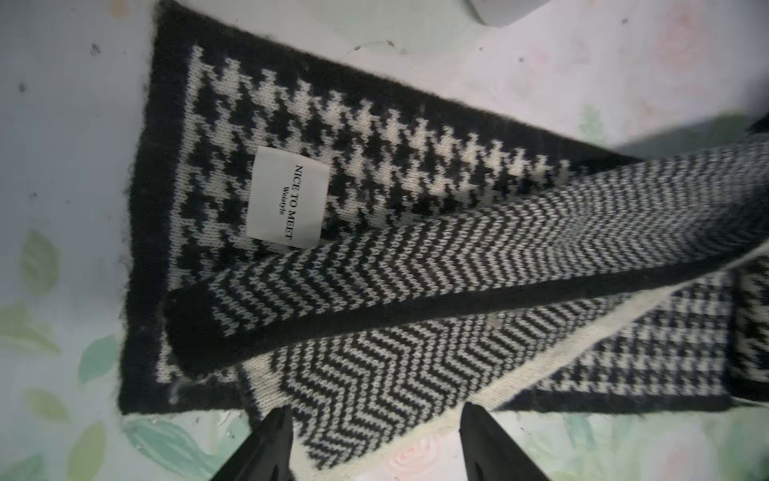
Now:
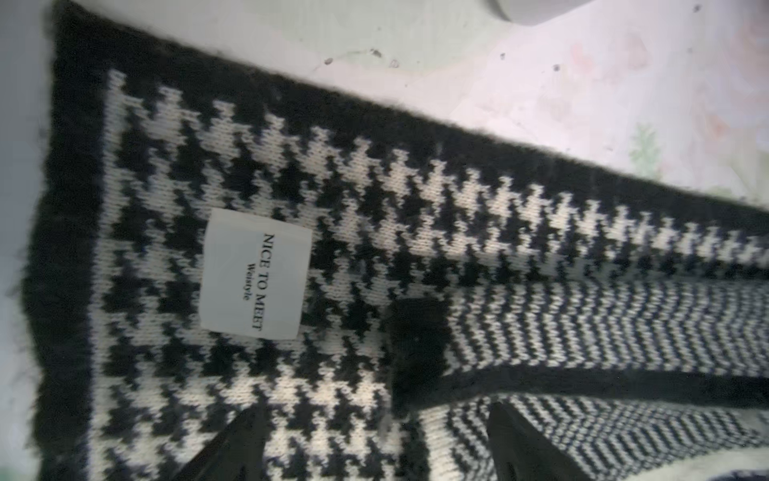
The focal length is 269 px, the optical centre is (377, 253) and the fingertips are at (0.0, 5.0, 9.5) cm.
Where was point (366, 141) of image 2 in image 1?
[368, 102]
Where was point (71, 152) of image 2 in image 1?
[163, 101]
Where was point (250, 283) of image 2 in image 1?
[284, 201]
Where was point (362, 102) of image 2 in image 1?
[366, 74]
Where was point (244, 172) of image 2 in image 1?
[281, 121]
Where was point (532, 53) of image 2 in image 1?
[503, 48]
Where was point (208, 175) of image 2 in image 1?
[256, 121]
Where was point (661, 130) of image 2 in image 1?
[602, 109]
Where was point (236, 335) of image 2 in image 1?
[273, 243]
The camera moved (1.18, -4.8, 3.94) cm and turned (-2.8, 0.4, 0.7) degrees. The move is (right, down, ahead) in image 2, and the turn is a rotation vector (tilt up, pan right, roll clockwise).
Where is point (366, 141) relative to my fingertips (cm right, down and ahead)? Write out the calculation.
In image 1: (368, 102)
Lens distortion: small, but non-square pixels can throw off triangulation
Depth ~ 11.8 cm
Right of the camera ~ -0.5 cm
Down from the camera ~ -4.6 cm
Offset = (right, down, depth) - fingertips = (-0.5, -4.6, 11.8) - (0.0, 5.0, 9.5) = (-0.5, -9.6, 2.3) cm
Between the fingers? no
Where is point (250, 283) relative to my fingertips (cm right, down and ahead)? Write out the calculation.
In image 1: (284, 201)
Lens distortion: small
With the camera's turn undone = (284, 201) rotated by (2.8, -0.4, -0.7) degrees = (280, 188)
Disparity in y = 188 - 283 = -95 px
Pixels from centre = 188 - 253 = -65 px
Depth = (focal length * move down - pixels from centre * move ahead) / disparity = (269 * (-4.8) - (-65) * 3.94) / (-95) = (-1291.2 - (-256.1)) / (-95) = -1035.1 / (-95) = 10.9 cm
Right of the camera = (x - centre x) * depth / focal length = (250 - 377) * 10.9 / 269 = -5.1 cm
Down from the camera = (y - centre y) * depth / focal length = (283 - 253) * 10.9 / 269 = 1.2 cm
Offset = (right, down, depth) - fingertips = (-5.1, 1.2, 10.9) - (0.0, 5.0, 9.5) = (-5.1, -3.8, 1.4) cm
Between the fingers? no
